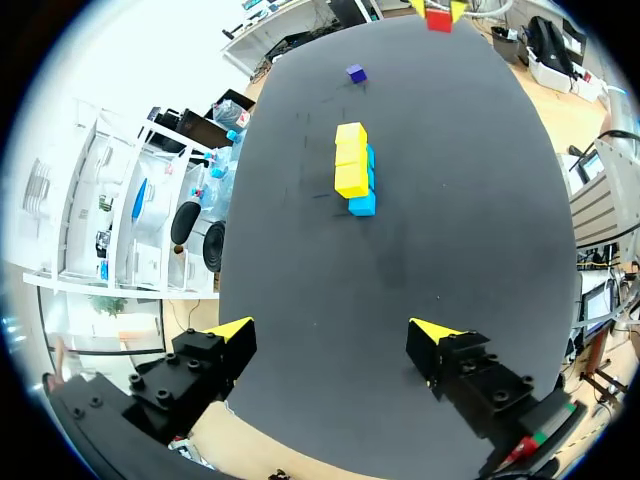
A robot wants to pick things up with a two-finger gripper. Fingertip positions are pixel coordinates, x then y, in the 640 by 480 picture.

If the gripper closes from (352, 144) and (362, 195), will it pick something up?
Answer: No

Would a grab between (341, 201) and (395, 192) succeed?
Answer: No

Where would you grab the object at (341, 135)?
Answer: [[333, 166], [383, 162]]

